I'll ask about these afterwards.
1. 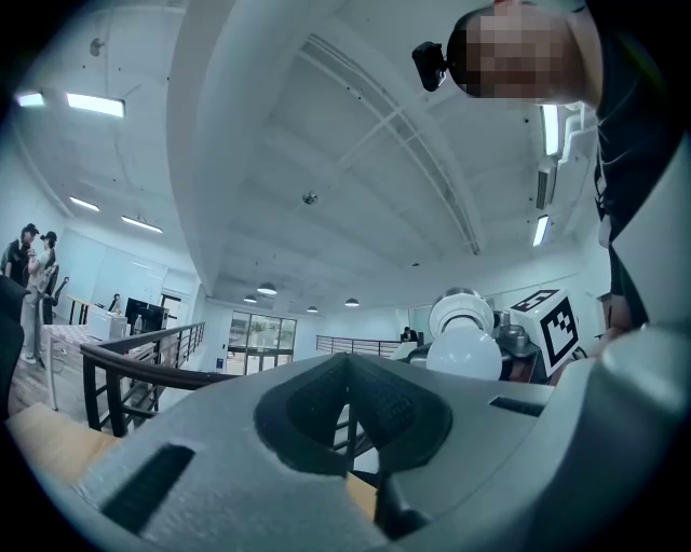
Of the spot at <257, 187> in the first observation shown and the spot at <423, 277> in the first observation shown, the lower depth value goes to the spot at <257, 187> in the first observation shown.
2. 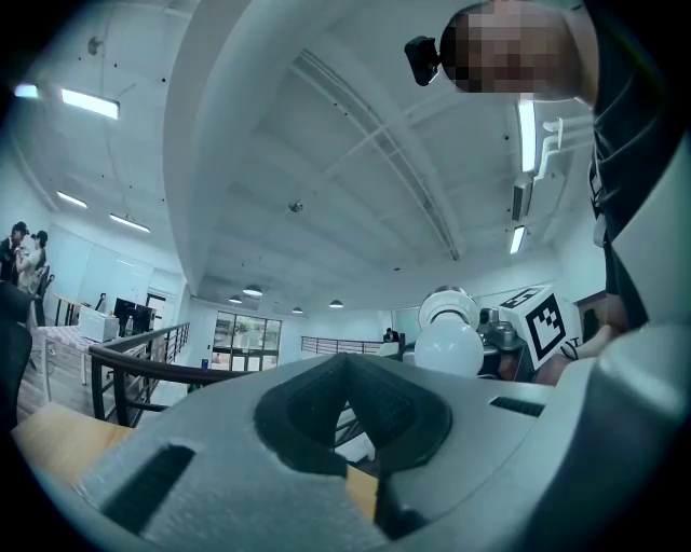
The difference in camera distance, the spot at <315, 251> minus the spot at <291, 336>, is -2.28 metres.
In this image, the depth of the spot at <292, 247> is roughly 4.59 metres.
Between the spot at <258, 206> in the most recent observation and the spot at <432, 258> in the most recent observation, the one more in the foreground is the spot at <258, 206> in the most recent observation.
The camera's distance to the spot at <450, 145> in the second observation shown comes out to 1.67 metres.
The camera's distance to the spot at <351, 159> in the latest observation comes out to 2.12 metres.
